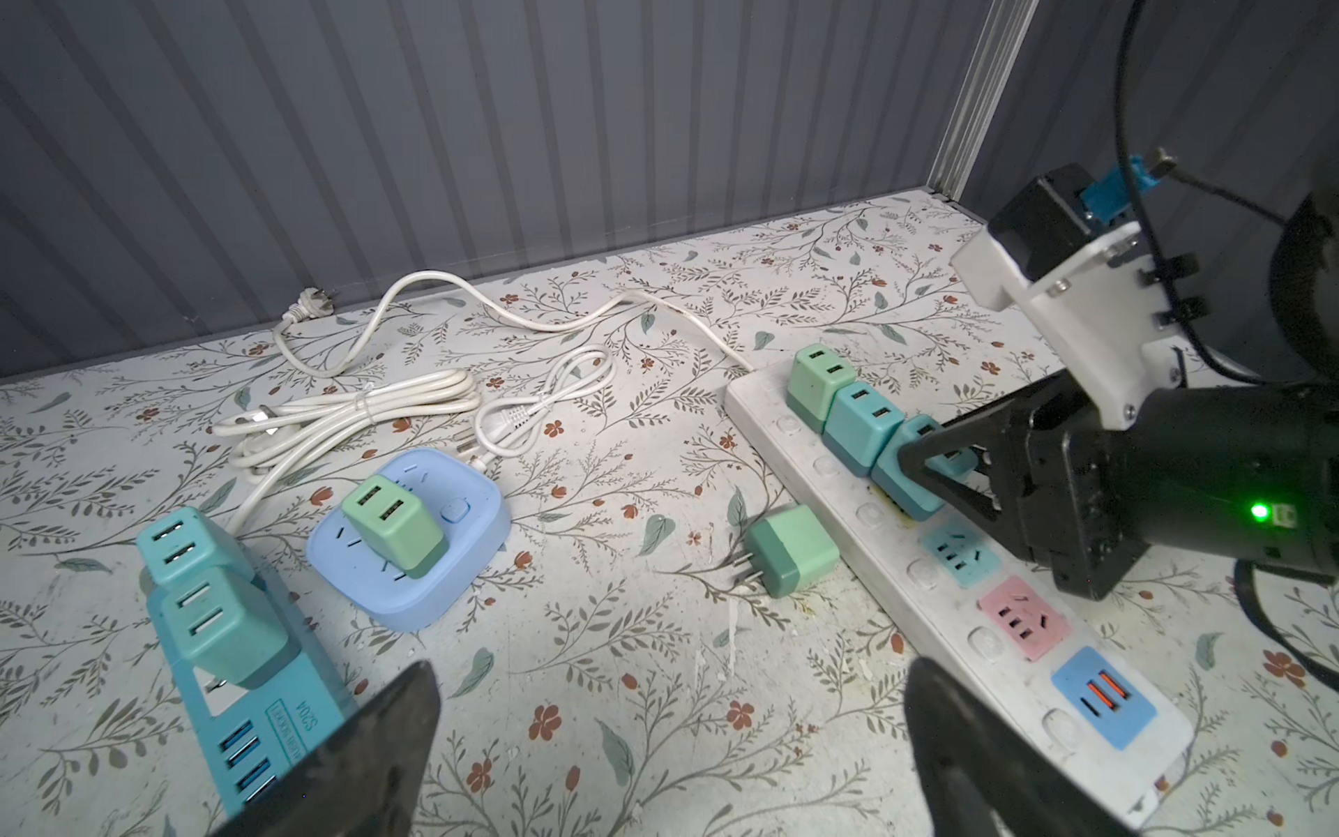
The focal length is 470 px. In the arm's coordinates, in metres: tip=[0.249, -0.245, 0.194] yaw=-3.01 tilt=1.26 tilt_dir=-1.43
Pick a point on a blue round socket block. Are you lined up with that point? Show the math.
Blue round socket block: pixel (406, 602)
Going straight down, the gripper lands at: (666, 827)
Offset right in the image ≈ -0.146 m
Offset up in the image ≈ 0.090 m
Image right, in the arm's axes = (cos(yaw), sin(yaw)) = (cos(-3.01), sin(-3.01)) = (-0.991, -0.131)
Image up, in the arm's axes = (-sin(yaw), cos(yaw)) = (0.131, -0.991)
Move = offset right · image right + offset up · image up = -0.146 · (-0.991, -0.131) + 0.090 · (0.131, -0.991) = (0.156, -0.070) m
New position = tip + move = (0.249, -0.245) + (0.156, -0.070) = (0.405, -0.315) m
Length of the move = √(0.156² + (-0.070)²) = 0.171 m
Lined up (within 0.02 m)? 0.171 ≥ 0.02, so no
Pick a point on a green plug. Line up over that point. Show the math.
Green plug: pixel (388, 515)
Going straight down, the gripper lands at: (666, 827)
Offset right in the image ≈ -0.147 m
Offset up in the image ≈ 0.112 m
Image right, in the arm's axes = (cos(yaw), sin(yaw)) = (cos(-3.01), sin(-3.01)) = (-0.991, -0.131)
Image up, in the arm's axes = (-sin(yaw), cos(yaw)) = (0.131, -0.991)
Move = offset right · image right + offset up · image up = -0.147 · (-0.991, -0.131) + 0.112 · (0.131, -0.991) = (0.160, -0.092) m
New position = tip + move = (0.249, -0.245) + (0.160, -0.092) = (0.409, -0.337) m
Length of the move = √(0.160² + (-0.092)²) = 0.185 m
Lined up to begin with (within 0.02 m)? 0.185 ≥ 0.02, so no
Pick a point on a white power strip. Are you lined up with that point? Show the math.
White power strip: pixel (927, 602)
Going straight down, the gripper lands at: (666, 827)
Offset right in the image ≈ 0.147 m
Offset up in the image ≈ 0.088 m
Image right, in the arm's axes = (cos(yaw), sin(yaw)) = (cos(-3.01), sin(-3.01)) = (-0.991, -0.131)
Image up, in the arm's axes = (-sin(yaw), cos(yaw)) = (0.131, -0.991)
Move = offset right · image right + offset up · image up = 0.147 · (-0.991, -0.131) + 0.088 · (0.131, -0.991) = (-0.134, -0.106) m
New position = tip + move = (0.249, -0.245) + (-0.134, -0.106) = (0.115, -0.351) m
Length of the move = √((-0.134)² + (-0.106)²) = 0.171 m
Lined up (within 0.02 m)? 0.171 ≥ 0.02, so no
